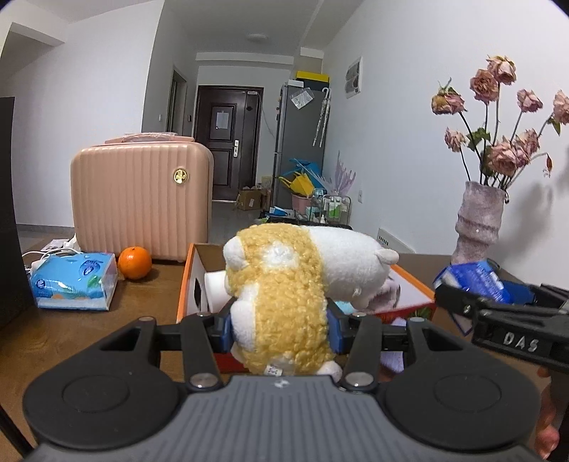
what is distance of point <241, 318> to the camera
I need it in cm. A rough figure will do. 12
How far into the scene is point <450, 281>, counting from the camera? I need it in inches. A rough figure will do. 7
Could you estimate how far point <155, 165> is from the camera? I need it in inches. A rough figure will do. 17
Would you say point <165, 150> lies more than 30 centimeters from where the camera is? Yep
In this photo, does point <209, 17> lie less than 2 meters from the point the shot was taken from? Nope
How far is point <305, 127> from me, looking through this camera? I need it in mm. 2871
